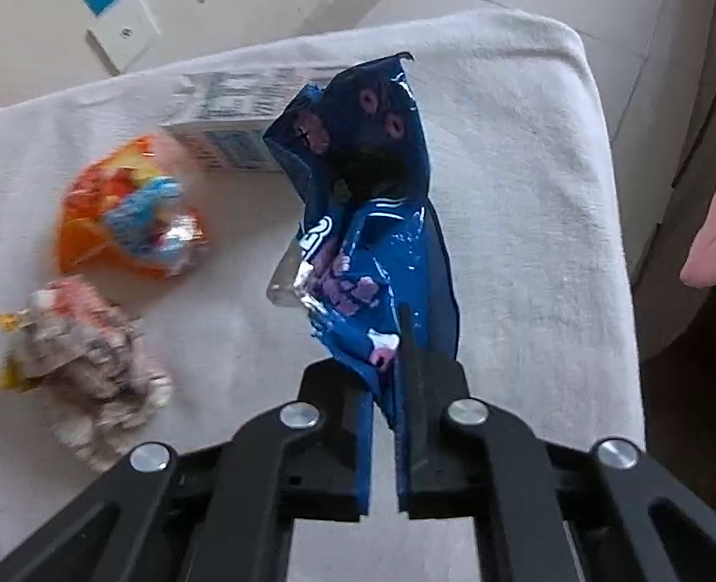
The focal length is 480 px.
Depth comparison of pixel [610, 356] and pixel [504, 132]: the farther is pixel [504, 132].
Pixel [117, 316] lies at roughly 9.2 inches from the camera.
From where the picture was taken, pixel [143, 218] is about 8.3 inches away.
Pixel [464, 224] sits 9.3 inches from the camera.
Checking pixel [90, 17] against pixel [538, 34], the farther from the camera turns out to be pixel [90, 17].
